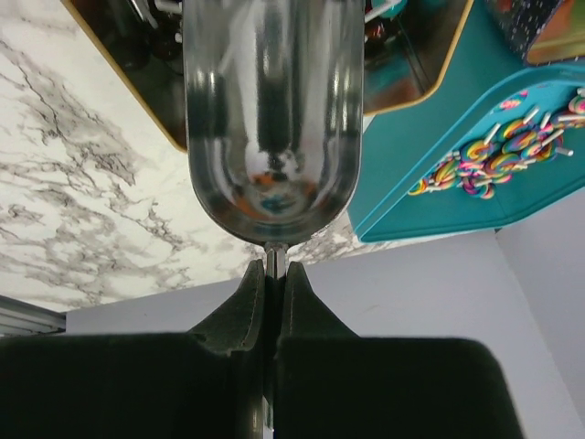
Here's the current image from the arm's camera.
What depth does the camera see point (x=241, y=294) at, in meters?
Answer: 0.105 meters
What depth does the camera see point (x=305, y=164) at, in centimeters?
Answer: 11.2 centimeters
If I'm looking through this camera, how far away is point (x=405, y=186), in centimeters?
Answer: 22.1 centimeters
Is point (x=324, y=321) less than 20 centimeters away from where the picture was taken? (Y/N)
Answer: Y
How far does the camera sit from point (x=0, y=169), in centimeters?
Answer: 21.2 centimeters
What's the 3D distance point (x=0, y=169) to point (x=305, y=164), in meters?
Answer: 0.206 meters
